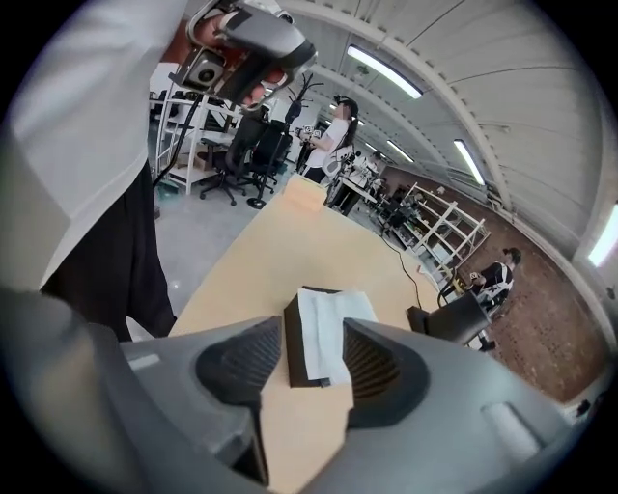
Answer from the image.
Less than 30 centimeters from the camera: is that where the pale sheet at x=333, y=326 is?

Yep

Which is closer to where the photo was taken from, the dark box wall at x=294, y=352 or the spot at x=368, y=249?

The dark box wall at x=294, y=352

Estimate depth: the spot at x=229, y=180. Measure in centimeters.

About 185.2 centimeters

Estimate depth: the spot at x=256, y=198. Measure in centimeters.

About 194.7 centimeters

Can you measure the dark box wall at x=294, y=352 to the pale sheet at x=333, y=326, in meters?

About 0.059 meters

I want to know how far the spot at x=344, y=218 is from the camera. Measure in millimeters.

About 703 millimeters

